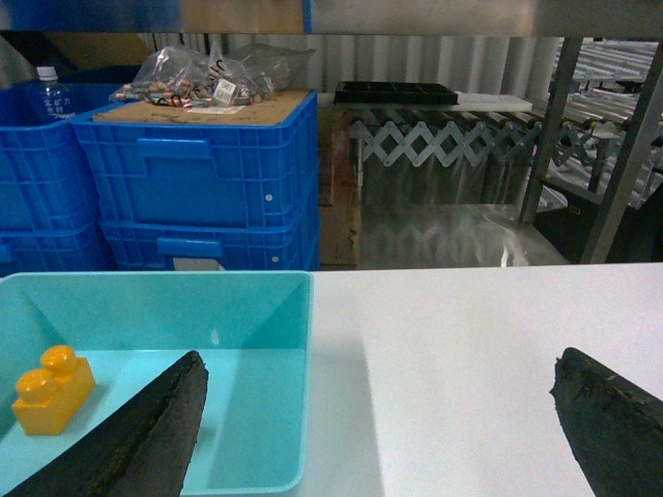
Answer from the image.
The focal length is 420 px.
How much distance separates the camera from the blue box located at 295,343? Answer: Its depth is about 18.4 inches.
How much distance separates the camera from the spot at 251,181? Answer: Its depth is about 24.2 inches.
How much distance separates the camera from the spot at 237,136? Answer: Its depth is about 22.8 inches.
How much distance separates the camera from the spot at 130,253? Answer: Its depth is about 27.1 inches.
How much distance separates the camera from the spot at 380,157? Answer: Its depth is about 59.5 inches.
